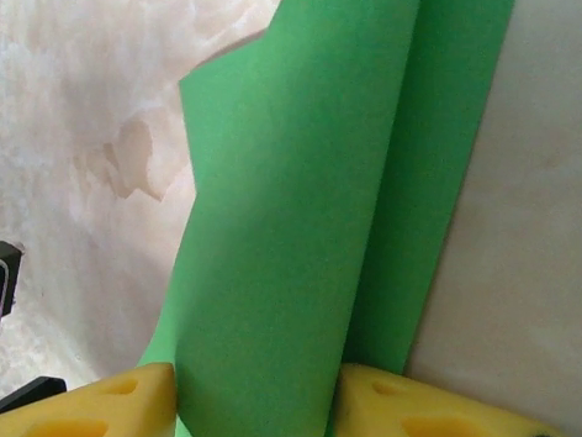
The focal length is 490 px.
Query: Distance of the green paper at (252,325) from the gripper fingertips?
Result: approximately 1.9cm
